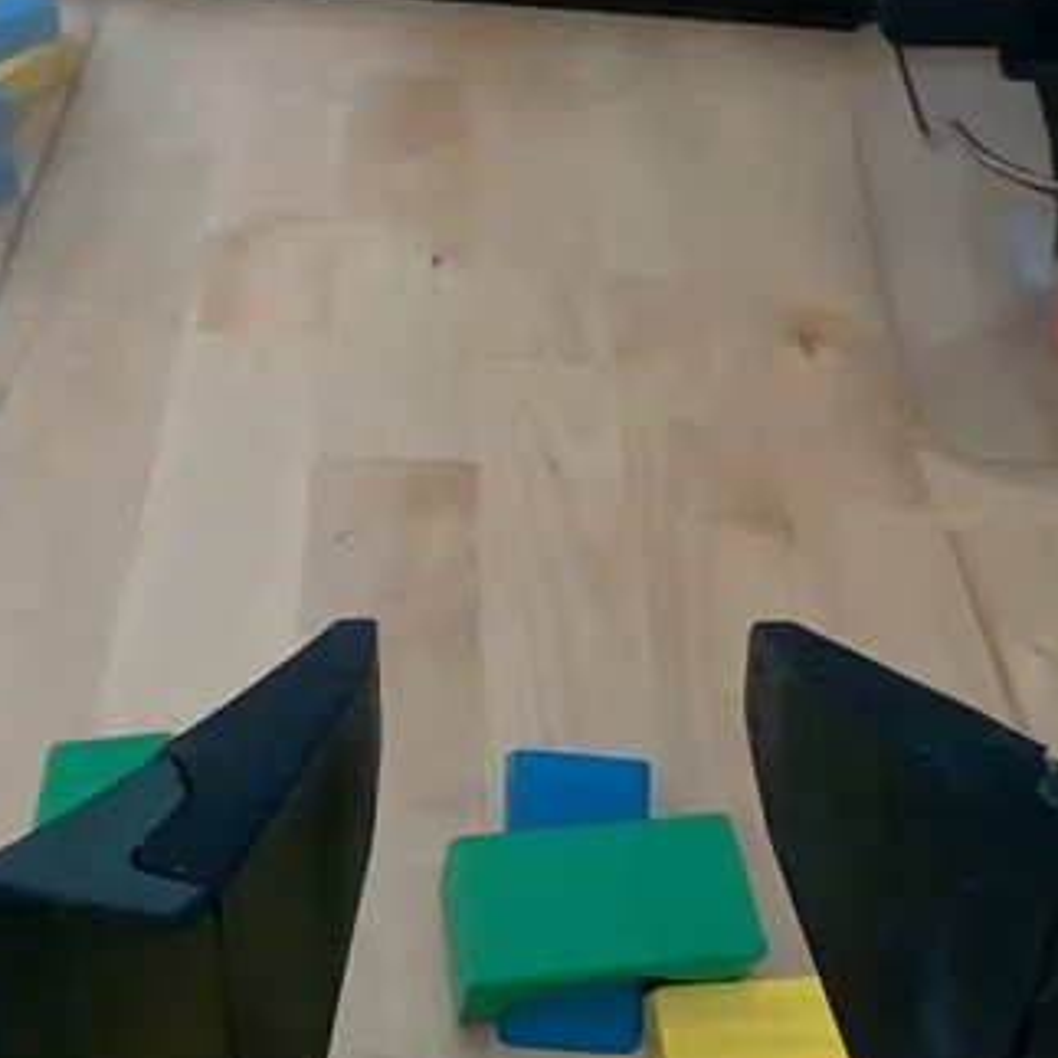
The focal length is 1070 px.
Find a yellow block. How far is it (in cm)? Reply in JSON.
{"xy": [732, 1030], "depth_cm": 21.0}
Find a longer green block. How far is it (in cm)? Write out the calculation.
Pixel: (607, 902)
Endpoints: (446, 933), (749, 881)
Size in pixels = sqrt((749 - 446)^2 + (933 - 881)^2) = 307 px
Real size: about 6.2 cm
Distance = focal length * real size / size in pixels = 1070 * 6.2 / 307 = 21.6 cm
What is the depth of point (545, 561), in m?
0.296
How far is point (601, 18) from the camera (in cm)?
49.4
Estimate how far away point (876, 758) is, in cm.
7.8
